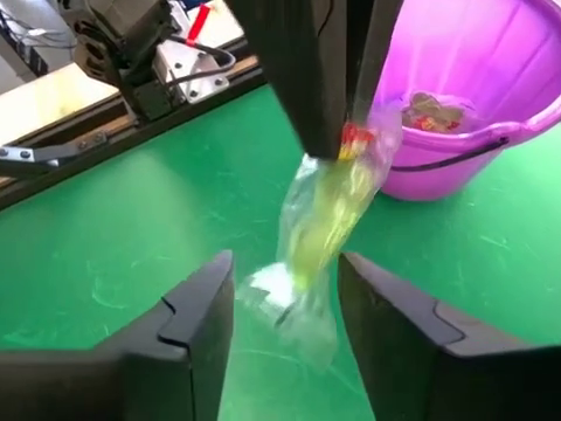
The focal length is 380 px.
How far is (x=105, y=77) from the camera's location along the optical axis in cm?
35.4

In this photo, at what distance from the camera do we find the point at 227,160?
403mm

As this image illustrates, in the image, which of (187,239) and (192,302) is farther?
(187,239)

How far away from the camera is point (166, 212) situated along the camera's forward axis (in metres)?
0.381

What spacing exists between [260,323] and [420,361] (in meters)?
0.268

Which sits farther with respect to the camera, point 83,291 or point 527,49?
point 83,291

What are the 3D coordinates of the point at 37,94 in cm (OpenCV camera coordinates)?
(-32.0, -15.4, 48.0)

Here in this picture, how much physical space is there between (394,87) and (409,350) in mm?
346

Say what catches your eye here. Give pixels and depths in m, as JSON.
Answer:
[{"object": "pale sweet", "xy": [326, 222], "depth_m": 0.114}]

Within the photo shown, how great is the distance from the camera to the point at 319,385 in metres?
0.296

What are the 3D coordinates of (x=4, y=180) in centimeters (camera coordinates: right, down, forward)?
(-31.1, -3.3, 40.7)

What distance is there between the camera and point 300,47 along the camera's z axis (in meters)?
0.102

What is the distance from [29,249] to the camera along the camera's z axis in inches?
14.89

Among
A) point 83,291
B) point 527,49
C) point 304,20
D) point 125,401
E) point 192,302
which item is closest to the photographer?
point 125,401

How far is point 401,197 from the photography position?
1.124ft

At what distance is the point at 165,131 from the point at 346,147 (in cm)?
35.8

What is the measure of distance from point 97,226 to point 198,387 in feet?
1.192

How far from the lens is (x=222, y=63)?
0.449m
